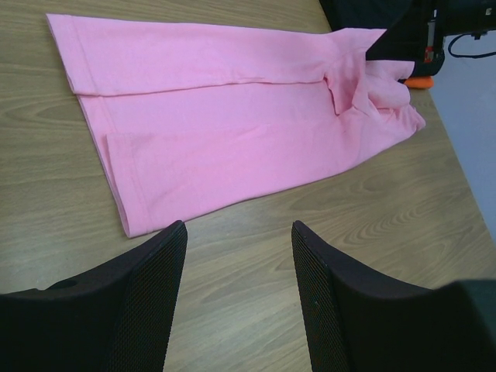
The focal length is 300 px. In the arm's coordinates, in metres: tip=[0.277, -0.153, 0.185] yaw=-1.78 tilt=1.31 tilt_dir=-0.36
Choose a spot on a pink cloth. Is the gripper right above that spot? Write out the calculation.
Pink cloth: pixel (209, 118)
Going straight down, the gripper lands at: (154, 266)
Offset right in the picture ≈ 0.046 m
Offset up in the picture ≈ 0.183 m
Picture right, in the arm's axes = (cos(yaw), sin(yaw)) = (cos(-1.78), sin(-1.78)) = (-0.208, -0.978)
Picture up, in the arm's axes = (-sin(yaw), cos(yaw)) = (0.978, -0.208)
Move = offset right * picture right + offset up * picture up = 0.046 * (-0.208, -0.978) + 0.183 * (0.978, -0.208) = (0.169, -0.083) m
Goal = tip + move = (0.277, -0.153) + (0.169, -0.083) = (0.446, -0.236) m
Length of the move = sqrt(0.169^2 + (-0.083)^2) = 0.188 m
Lined up (within 0.02 m)? 0.188 >= 0.02, so no
